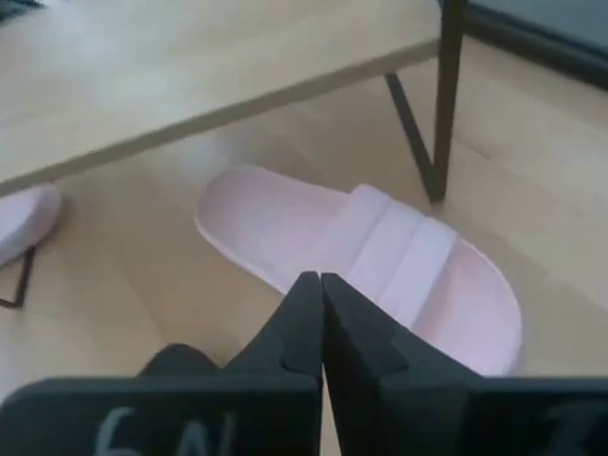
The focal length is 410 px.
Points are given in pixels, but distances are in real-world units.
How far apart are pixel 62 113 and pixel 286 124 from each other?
198 millimetres

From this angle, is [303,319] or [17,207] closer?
[303,319]

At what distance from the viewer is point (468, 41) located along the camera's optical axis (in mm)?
379

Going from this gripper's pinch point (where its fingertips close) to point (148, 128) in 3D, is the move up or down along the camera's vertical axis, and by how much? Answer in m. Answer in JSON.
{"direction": "up", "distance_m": 0.073}

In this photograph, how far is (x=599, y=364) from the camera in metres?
0.235

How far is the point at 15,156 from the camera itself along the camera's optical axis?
9.66 inches

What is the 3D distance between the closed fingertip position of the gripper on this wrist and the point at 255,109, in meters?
0.140

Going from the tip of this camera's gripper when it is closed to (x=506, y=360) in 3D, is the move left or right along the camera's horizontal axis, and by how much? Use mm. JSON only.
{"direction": "right", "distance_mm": 103}

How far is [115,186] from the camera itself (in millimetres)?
424

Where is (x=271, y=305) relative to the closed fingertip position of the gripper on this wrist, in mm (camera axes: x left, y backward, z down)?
(30, -199, 39)

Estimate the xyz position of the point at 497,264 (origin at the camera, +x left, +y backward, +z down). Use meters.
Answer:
(-0.127, -0.277, 0.024)

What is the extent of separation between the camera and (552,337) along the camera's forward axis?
0.812 feet

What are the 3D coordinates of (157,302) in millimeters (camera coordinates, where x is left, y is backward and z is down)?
(122, -338, 62)

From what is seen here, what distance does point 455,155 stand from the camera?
1.071 ft

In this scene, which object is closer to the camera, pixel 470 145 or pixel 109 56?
pixel 109 56

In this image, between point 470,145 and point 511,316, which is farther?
point 470,145

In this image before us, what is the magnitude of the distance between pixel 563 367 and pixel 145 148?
0.876 feet

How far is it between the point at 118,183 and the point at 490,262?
358mm

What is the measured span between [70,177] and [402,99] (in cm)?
36.4

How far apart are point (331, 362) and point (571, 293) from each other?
0.750 ft

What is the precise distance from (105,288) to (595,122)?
1.354 ft

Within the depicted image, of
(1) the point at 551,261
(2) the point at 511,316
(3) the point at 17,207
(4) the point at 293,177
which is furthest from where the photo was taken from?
(3) the point at 17,207

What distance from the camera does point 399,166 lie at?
1.100 ft

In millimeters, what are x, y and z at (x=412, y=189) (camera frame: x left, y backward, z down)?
(-83, -322, -30)

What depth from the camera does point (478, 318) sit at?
24.2cm

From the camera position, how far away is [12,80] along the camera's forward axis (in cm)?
29.4

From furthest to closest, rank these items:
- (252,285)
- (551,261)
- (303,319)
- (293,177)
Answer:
(293,177)
(252,285)
(551,261)
(303,319)
